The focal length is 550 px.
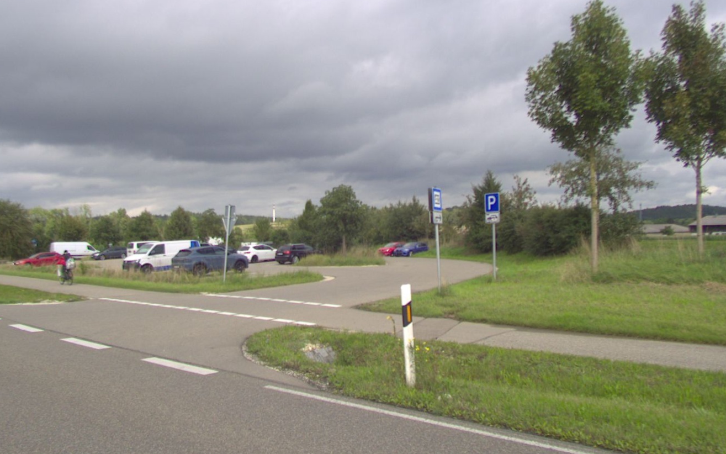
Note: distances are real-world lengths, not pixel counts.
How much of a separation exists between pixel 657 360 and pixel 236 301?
39.6ft

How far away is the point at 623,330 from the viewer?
34.3 ft

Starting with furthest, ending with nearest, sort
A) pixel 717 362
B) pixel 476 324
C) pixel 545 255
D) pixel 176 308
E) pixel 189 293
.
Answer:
pixel 545 255 → pixel 189 293 → pixel 176 308 → pixel 476 324 → pixel 717 362

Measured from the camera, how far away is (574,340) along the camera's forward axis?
993 centimetres

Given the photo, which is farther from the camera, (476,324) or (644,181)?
(644,181)

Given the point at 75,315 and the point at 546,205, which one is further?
the point at 546,205

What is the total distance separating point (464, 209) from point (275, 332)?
3939cm

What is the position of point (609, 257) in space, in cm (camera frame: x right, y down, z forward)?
(884, 109, 2084)

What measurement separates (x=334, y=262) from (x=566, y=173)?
55.8ft

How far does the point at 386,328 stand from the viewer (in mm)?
11271

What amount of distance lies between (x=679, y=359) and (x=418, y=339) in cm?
391

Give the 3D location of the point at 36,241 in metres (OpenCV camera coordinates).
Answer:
(-45.19, 1.89, 72.36)

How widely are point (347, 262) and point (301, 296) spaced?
63.1 feet

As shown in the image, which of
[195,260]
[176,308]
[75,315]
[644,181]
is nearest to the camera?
[75,315]

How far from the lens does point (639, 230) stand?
23888 mm

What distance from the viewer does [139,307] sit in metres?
15.8

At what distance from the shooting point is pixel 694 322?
35.1 ft

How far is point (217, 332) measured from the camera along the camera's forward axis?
34.4 ft

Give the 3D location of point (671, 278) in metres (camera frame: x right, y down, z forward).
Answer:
(7.35, 1.22, 13.95)

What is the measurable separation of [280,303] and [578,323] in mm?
8248

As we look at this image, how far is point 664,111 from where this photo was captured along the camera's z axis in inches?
719

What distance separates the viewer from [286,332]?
1028cm

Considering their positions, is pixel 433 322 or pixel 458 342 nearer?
pixel 458 342
